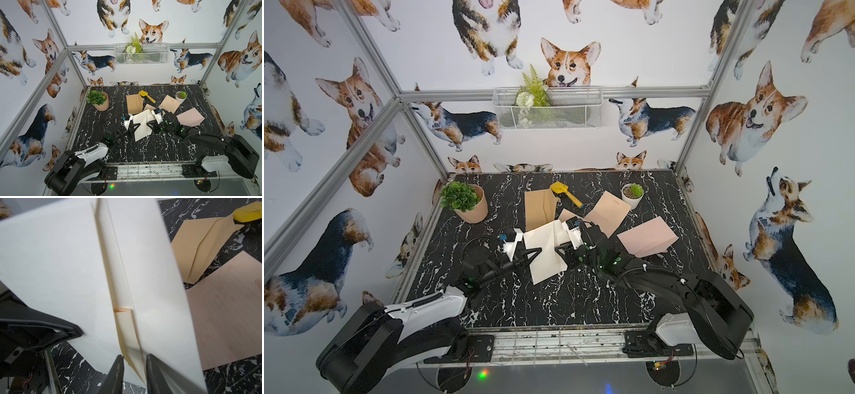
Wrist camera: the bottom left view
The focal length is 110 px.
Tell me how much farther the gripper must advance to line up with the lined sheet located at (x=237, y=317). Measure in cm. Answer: 9.1 cm
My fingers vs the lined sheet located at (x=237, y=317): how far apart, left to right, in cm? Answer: right: 17.2 cm
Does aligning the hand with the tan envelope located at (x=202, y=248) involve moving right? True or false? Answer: true
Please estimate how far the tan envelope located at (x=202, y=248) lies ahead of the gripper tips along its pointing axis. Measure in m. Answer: 0.241 m
